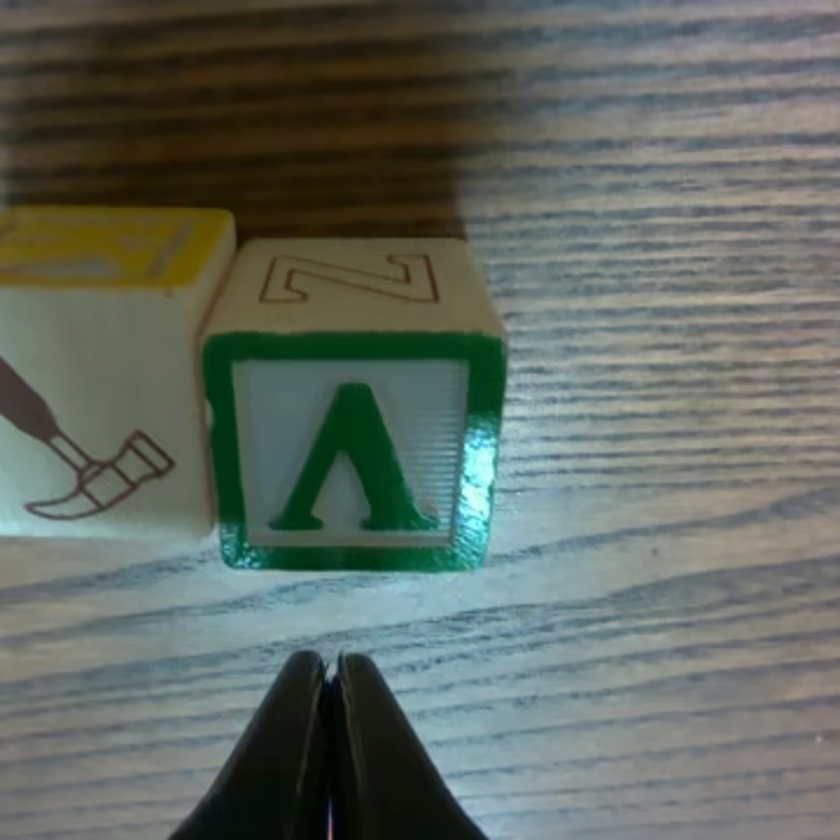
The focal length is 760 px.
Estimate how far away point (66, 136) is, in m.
0.09
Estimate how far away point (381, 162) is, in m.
0.09
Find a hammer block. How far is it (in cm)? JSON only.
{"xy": [57, 304], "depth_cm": 7.2}
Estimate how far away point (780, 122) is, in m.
0.09
